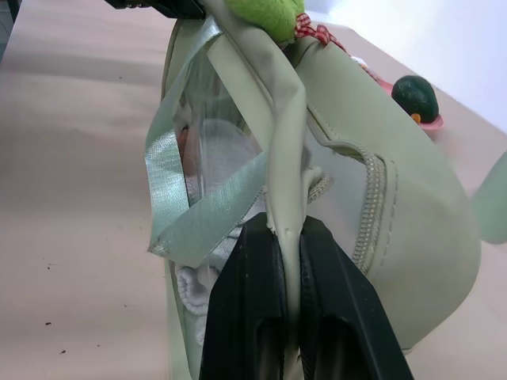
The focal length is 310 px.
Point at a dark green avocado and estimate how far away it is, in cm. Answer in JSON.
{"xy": [413, 93], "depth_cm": 49.2}
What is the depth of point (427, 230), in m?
0.09
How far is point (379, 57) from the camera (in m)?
0.76
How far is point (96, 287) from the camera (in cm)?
19.7
